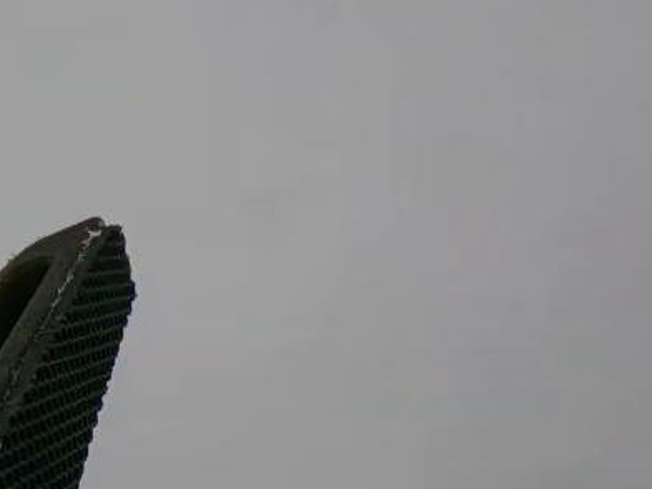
Looking at this photo, what's the depth of the spot at column 561, row 343?
A: 71 centimeters
B: 44 centimeters
C: 186 centimeters
D: 115 centimeters
B

Check if the spot at column 74, row 47 is closer to camera than the spot at column 153, row 348.
A: No
B: Yes
B

how far between the spot at column 444, row 0 and the spot at column 217, row 137
A: 9 centimeters
B: 4 centimeters
A

